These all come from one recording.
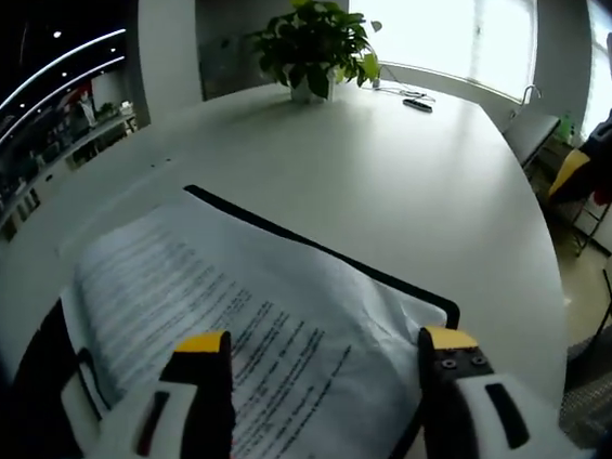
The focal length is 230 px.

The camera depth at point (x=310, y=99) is 22.9 inches.
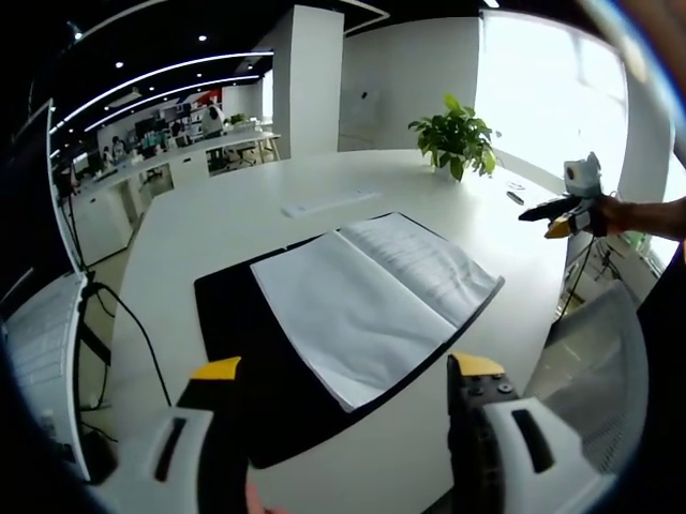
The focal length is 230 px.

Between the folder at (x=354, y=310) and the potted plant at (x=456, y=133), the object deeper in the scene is the potted plant.
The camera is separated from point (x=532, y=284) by 14.1 inches.
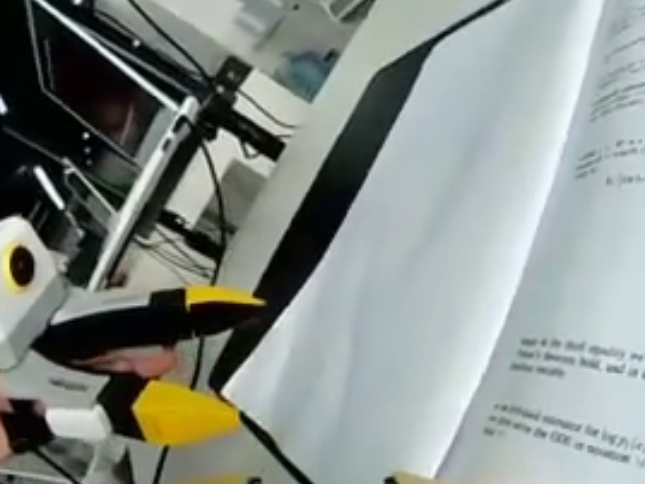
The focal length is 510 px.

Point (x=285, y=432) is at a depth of 9.3 inches.
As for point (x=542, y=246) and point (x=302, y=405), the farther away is point (x=302, y=405).
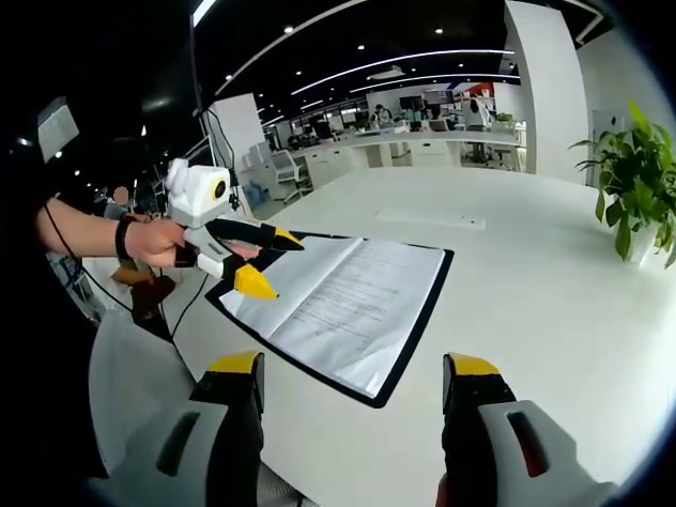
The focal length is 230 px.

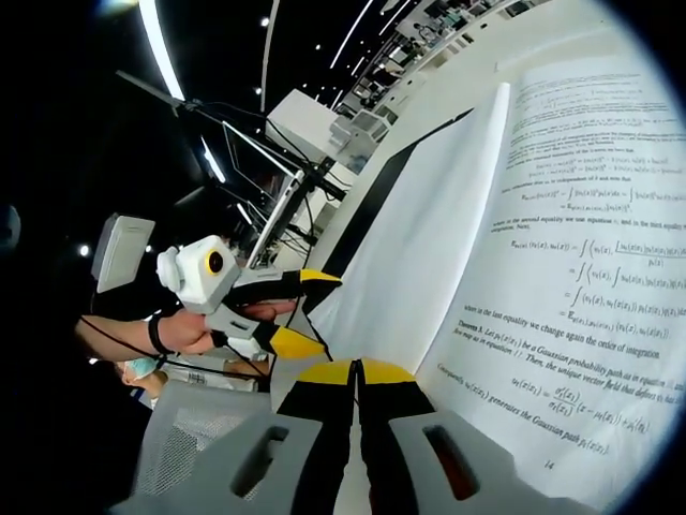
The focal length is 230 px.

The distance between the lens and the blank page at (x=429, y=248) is 5.8 inches.
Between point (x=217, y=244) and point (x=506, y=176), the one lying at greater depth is point (x=217, y=244).
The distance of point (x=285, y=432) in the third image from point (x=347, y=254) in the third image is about 4.4 inches.
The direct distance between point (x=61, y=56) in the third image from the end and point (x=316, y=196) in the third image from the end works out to 16.7 inches.
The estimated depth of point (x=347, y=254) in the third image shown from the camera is 11.7 inches.
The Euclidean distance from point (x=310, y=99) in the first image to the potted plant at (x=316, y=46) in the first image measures 6.5 inches.
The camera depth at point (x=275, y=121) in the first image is 18.0 inches.
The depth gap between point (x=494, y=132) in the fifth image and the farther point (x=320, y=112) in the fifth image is 148.1 inches.
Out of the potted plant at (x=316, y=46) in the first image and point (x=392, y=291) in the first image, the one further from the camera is the potted plant at (x=316, y=46) in the first image.
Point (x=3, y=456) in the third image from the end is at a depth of 10.0 inches.
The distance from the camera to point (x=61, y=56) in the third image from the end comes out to 22.5 inches.
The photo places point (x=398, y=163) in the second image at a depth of 40.9 inches.
